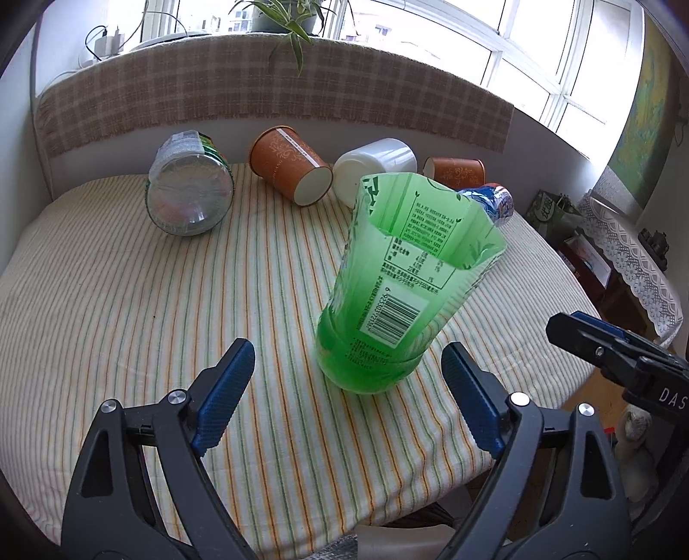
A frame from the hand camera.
- The point at 454,448 — depth?
[A] 7.3 cm
[B] 13.3 cm
- B
- The point at 303,461 is how far from the camera?
[A] 11.7 cm
[B] 24.6 cm
[C] 51.7 cm
- A
- Compared with the point at 349,418, is the point at 153,117 closer to the camera?
[A] No
[B] Yes
- A
- How far apart are the point at 303,461 and the point at 349,418 in real space, point to point?
[A] 5.6 cm
[B] 3.9 cm
[C] 8.0 cm
[D] 11.5 cm
- B
- Compared with the point at 463,185, is the point at 457,231 closer to the camera?
[A] No
[B] Yes
- B
